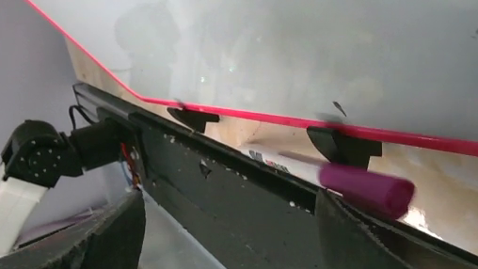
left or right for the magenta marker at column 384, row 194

right

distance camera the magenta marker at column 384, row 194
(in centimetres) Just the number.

12.1

